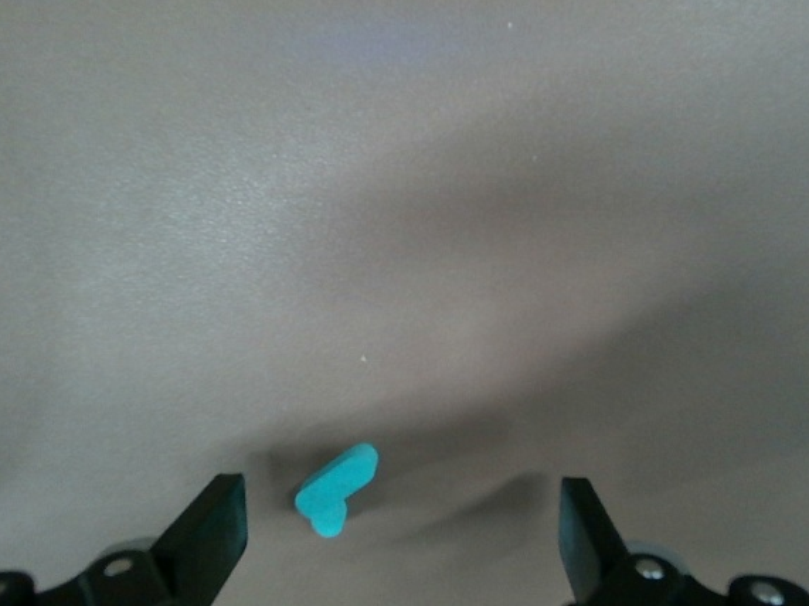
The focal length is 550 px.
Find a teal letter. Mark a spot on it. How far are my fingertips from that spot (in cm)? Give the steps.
Where the fingertips would meet: at (408, 490), depth: about 16.4 cm
Teal letter: at (337, 487), depth: about 15.0 cm
Ahead = object depth - fingertip depth = 15.0 - 16.4 = -1.4 cm
Right of the fingertips: about -1.8 cm
Down from the fingertips: about -0.6 cm
Distance = sqrt(ahead^2 + right^2 + down^2) = sqrt((-1.4)^2 + (-1.8)^2 + (-0.6)^2) = 2.4 cm
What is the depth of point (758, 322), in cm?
15.1
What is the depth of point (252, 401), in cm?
15.6
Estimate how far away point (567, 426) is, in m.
0.157
